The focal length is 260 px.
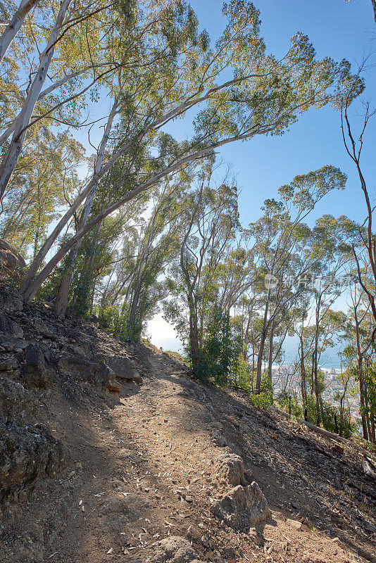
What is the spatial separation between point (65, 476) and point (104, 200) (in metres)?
8.55

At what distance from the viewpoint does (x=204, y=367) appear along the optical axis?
28.9 ft

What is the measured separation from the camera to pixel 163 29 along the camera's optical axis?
7.91m

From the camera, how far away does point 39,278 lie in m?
6.70

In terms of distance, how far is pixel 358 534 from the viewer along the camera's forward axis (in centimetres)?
385

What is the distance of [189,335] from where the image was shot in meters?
10.4

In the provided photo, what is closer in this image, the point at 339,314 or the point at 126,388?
the point at 126,388

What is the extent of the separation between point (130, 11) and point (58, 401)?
9.81 metres

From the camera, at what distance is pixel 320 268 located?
15.5m

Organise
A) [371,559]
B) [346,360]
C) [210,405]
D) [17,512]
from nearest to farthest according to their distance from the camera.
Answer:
[17,512], [371,559], [210,405], [346,360]

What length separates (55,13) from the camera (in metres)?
8.11

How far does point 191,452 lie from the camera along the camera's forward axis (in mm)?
3627

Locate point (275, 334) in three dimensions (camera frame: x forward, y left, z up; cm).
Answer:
(2053, -683, -414)

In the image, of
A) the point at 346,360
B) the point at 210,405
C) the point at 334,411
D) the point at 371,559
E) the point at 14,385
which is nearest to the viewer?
the point at 14,385

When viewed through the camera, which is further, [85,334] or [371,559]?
[85,334]

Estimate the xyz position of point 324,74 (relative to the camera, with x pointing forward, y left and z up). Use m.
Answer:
(8.71, -4.50, 6.85)

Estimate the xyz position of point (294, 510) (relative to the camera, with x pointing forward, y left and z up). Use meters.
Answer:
(3.66, -1.48, -3.18)

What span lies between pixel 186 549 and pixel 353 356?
17435 mm

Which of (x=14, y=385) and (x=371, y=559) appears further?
(x=371, y=559)

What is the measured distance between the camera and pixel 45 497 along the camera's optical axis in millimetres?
2072

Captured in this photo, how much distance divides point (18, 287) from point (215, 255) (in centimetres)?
981

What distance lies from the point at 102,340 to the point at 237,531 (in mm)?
5892

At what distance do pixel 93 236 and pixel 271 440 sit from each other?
8810mm
